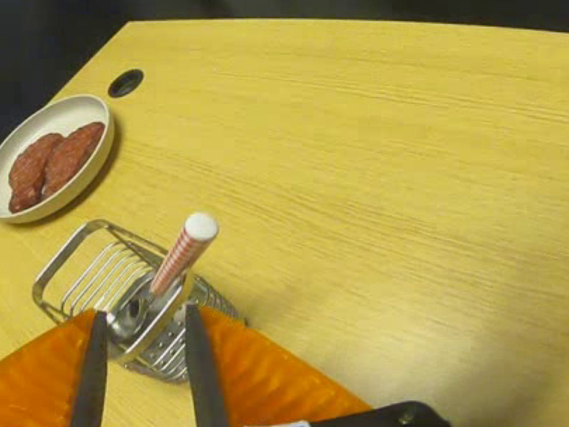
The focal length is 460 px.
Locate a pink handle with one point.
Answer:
(184, 249)

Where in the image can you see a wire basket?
(77,273)

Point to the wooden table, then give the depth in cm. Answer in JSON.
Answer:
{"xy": [429, 201], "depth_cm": 29.4}

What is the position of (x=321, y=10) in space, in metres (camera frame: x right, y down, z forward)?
(0.091, -0.433, 0.803)

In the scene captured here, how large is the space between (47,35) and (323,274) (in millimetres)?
703

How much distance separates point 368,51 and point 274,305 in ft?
0.90

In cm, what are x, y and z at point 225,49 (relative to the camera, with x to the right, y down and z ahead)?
(-6.3, -21.9, 50.5)

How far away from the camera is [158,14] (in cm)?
83.4

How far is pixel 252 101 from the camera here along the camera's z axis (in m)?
0.43

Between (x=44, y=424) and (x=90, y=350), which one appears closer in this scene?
(x=44, y=424)

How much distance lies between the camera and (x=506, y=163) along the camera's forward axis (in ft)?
0.93

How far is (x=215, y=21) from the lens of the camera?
56.2 cm

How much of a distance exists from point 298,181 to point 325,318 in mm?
125

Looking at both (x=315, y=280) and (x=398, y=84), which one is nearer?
(x=315, y=280)

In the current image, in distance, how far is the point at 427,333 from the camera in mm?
245

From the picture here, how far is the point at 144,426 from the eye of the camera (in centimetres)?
26.4

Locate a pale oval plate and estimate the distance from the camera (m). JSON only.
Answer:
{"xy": [45, 158], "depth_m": 0.454}

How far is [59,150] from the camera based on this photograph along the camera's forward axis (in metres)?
0.45

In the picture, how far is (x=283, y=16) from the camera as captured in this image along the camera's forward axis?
838mm

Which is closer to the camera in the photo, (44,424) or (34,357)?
(44,424)

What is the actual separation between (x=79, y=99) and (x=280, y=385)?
490 mm
